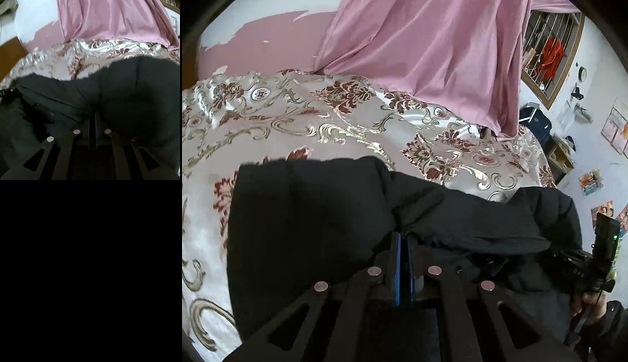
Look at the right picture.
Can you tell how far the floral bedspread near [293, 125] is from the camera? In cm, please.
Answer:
18.9
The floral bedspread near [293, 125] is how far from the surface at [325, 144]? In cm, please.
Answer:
6.3
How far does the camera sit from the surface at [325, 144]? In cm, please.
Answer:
19.3
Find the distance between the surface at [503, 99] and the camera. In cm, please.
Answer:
74.5
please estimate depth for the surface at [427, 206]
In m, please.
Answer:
0.145
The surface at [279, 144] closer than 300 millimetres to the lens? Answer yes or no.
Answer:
yes
